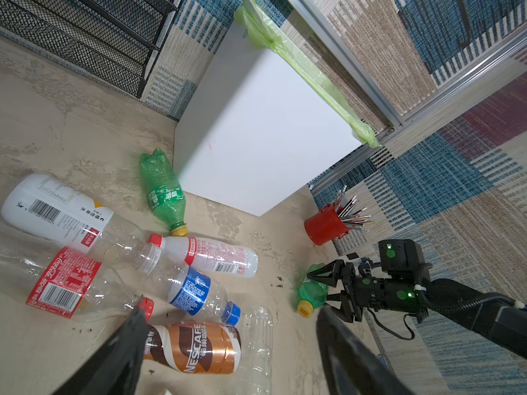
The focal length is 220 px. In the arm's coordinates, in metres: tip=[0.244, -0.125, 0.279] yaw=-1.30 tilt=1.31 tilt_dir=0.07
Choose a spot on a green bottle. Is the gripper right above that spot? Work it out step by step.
Green bottle: pixel (165, 195)
Spot straight below the gripper: (85, 387)
Gap right in the picture: about 0.018 m
Gap up in the picture: about 0.241 m
Picture right, in the arm's axes = (cos(yaw), sin(yaw)) = (cos(-1.30), sin(-1.30)) = (0.267, -0.964)
Picture up, in the arm's axes = (-sin(yaw), cos(yaw)) = (0.964, 0.267)
Move = gap right * picture right + gap up * picture up = 0.018 * (0.267, -0.964) + 0.241 * (0.964, 0.267) = (0.237, 0.047) m
Target = tip + move = (0.244, -0.125) + (0.237, 0.047) = (0.481, -0.078) m
Length of the move = sqrt(0.237^2 + 0.047^2) = 0.242 m
Lined up (within 0.02 m)? 0.242 >= 0.02, so no
